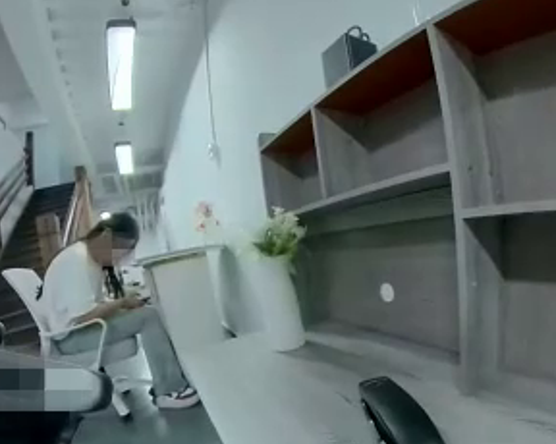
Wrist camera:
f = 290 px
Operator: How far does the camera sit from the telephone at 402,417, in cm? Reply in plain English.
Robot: The camera is separated from the telephone at 402,417 by 22.9 cm.
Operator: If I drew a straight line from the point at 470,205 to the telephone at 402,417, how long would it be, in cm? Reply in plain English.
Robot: From the point at 470,205 to the telephone at 402,417 it is 28.3 cm.
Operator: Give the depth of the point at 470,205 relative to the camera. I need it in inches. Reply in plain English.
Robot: Looking through the camera, the point at 470,205 is about 13.3 in away.
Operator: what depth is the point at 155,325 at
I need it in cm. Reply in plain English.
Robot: The distance from the camera to the point at 155,325 is 140.5 cm.
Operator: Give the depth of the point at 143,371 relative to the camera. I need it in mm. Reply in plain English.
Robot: In camera coordinates, the point at 143,371 has a depth of 1638 mm.
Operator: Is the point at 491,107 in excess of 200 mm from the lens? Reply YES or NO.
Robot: YES
